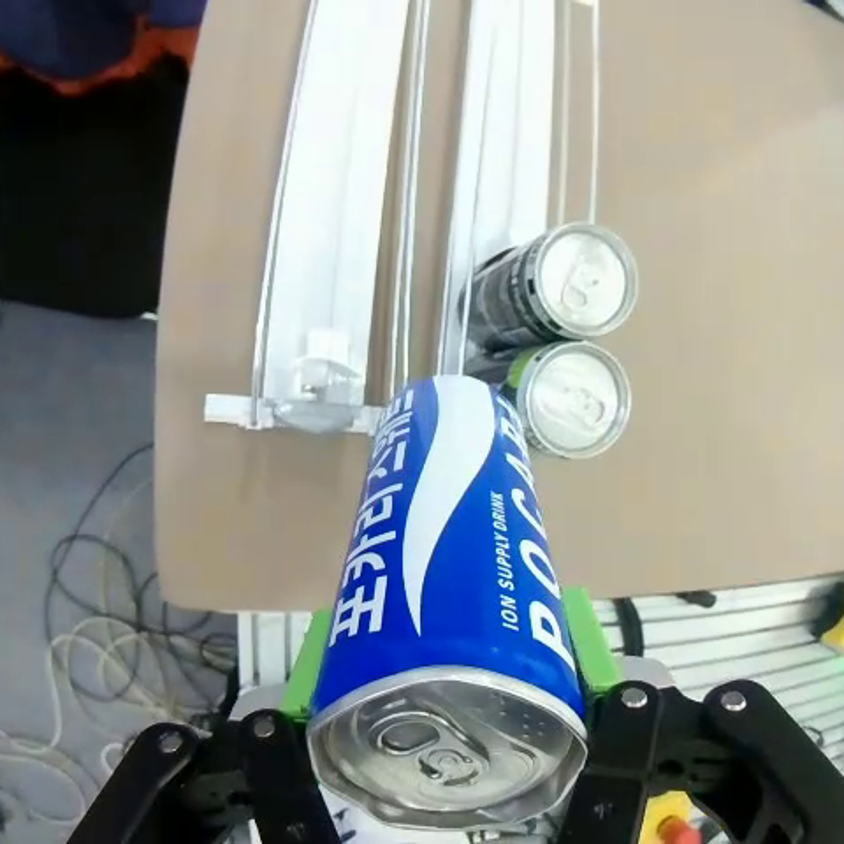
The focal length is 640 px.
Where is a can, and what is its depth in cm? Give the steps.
Pixel: (567, 285)
Endpoints: (542, 236), (555, 339)
Size in the image = √((555 - 542)² + (339 - 236)²) = 104 px
Actual size ≈ 4.9 cm
Distance = focal length · actual size / size in the image = 640 · 4.9 / 104 = 30.2 cm
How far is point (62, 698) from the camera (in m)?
1.207
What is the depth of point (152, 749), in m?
0.089
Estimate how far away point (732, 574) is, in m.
0.491
